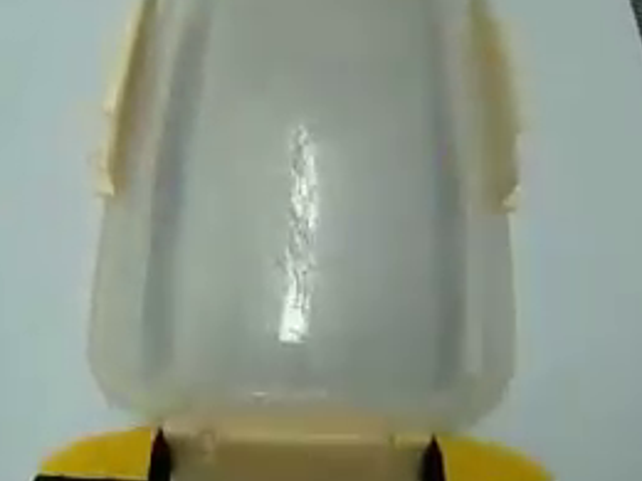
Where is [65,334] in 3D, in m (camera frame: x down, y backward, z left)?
(0.036, -0.173, 0.092)

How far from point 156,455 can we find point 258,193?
93mm

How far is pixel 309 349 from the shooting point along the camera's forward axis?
155 mm

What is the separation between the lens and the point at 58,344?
172 mm

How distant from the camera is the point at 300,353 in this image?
15.5 centimetres

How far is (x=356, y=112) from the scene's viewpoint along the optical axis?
17.7 cm

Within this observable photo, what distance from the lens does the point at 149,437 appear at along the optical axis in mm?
102

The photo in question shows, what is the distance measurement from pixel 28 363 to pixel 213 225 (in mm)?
90

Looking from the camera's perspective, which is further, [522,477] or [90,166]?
[90,166]

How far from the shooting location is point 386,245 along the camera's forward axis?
0.164 meters

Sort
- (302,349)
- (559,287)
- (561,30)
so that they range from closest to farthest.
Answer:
(302,349), (559,287), (561,30)

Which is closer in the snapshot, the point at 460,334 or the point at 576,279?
the point at 460,334

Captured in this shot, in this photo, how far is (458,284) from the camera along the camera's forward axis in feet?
0.537

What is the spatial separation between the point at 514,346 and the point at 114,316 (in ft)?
0.463

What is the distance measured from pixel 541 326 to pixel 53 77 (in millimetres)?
222

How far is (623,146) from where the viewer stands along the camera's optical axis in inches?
7.88

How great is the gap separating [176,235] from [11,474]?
0.380 ft

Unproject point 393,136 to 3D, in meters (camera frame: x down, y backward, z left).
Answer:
(-0.035, -0.174, -0.025)

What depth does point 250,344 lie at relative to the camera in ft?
0.511

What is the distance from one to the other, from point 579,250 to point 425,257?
7.2cm

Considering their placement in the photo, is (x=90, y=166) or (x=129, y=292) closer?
(x=129, y=292)

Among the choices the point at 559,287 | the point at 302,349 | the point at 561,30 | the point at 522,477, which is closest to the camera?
the point at 522,477

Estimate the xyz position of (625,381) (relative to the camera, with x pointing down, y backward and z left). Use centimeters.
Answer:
(5.8, -17.6, -12.0)
